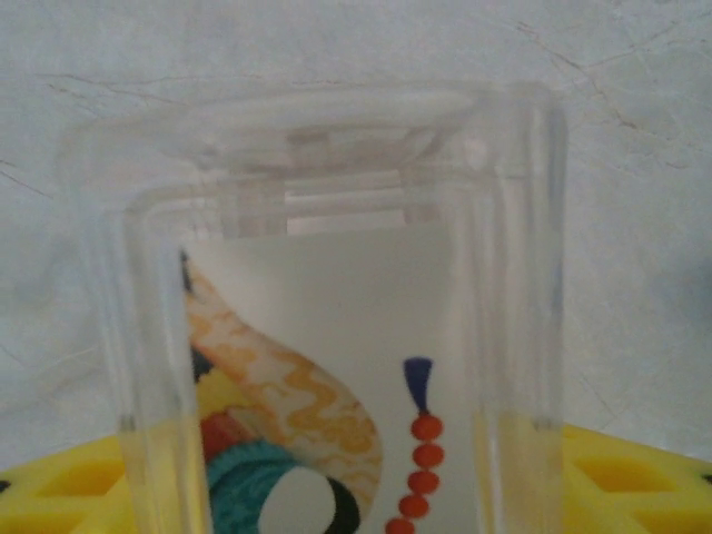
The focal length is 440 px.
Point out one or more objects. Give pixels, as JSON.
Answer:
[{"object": "clear square bottle", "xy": [335, 335]}]

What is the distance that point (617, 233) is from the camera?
0.330ft

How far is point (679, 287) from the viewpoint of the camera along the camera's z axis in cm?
10.4

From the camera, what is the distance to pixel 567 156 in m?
0.10

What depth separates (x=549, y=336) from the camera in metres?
0.10

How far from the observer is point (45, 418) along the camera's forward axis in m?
0.11

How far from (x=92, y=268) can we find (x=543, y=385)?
111mm

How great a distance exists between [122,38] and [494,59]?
0.258ft

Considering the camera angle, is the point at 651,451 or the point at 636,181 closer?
the point at 651,451

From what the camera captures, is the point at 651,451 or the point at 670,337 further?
the point at 670,337

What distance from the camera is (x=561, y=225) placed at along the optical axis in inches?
3.92

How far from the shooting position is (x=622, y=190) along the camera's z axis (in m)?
0.10

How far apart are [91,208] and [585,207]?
0.366 feet

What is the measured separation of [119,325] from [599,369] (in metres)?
0.12

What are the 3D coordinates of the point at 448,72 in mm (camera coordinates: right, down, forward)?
(21, -42, 93)

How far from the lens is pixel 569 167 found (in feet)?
0.32

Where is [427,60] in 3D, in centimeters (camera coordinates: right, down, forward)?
(1.7, -4.4, 9.3)
